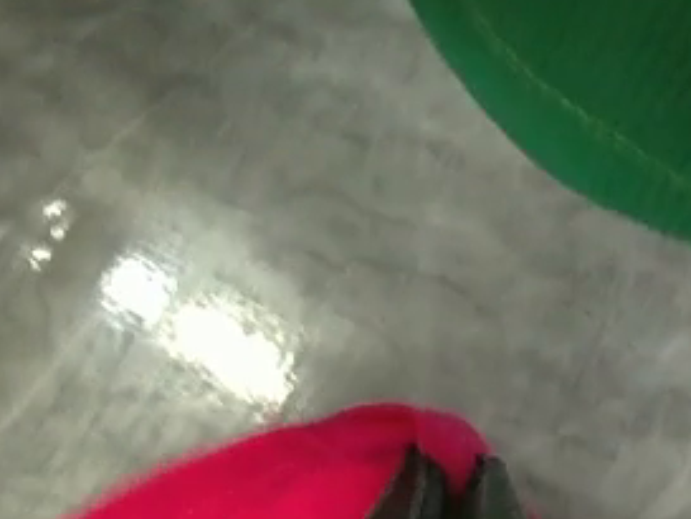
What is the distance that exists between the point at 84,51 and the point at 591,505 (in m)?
0.12

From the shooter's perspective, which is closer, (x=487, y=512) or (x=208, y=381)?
(x=487, y=512)

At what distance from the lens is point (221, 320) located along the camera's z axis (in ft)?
0.58

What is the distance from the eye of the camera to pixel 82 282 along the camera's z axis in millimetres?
179

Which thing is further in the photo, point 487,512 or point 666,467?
point 666,467

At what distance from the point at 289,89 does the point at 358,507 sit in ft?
0.24

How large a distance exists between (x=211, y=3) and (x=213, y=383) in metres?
0.07

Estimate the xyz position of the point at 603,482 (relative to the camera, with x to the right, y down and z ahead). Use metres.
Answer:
(0.047, 0.040, 0.173)

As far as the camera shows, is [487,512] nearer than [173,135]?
Yes

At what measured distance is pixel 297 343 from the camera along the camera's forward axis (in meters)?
0.18

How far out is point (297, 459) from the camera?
0.17 m

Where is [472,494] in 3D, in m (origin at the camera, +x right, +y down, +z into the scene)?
(0.016, 0.030, 0.123)

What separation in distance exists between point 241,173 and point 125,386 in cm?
4.2

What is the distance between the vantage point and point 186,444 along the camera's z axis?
0.17m

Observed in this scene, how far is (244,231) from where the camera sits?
0.18 metres

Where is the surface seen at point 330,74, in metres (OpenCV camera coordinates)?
(-0.002, -0.032, 0.183)

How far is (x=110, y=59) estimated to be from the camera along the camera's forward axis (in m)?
0.18

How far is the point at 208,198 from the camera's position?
0.592 feet

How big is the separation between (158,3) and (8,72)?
2.8 centimetres

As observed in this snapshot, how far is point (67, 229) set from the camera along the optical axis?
0.18 meters

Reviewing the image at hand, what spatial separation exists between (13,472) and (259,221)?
2.34 inches
